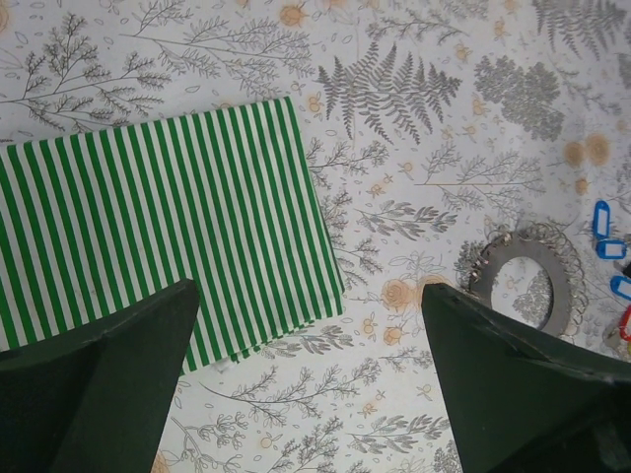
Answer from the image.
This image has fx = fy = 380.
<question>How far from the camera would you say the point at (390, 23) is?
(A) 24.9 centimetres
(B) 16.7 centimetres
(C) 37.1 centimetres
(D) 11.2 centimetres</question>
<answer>(C) 37.1 centimetres</answer>
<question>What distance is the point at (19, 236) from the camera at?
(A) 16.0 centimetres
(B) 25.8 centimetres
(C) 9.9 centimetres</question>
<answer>(B) 25.8 centimetres</answer>
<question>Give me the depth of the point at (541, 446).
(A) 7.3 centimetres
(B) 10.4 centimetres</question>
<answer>(A) 7.3 centimetres</answer>
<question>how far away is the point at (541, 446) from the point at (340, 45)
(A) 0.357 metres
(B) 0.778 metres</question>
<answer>(A) 0.357 metres</answer>
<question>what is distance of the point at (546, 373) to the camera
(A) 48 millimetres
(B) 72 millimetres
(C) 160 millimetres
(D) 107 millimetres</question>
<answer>(B) 72 millimetres</answer>
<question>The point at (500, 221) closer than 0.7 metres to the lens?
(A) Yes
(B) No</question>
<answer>(A) Yes</answer>
